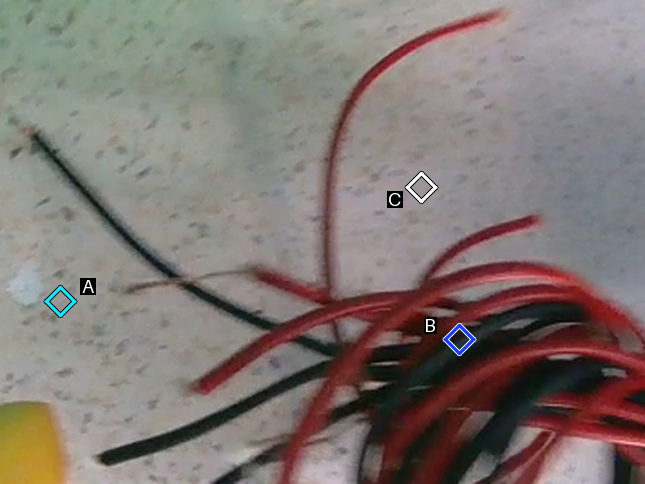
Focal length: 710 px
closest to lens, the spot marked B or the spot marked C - The spot marked B.
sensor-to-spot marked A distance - 17.5 centimetres.
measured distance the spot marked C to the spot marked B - 10.6 centimetres.
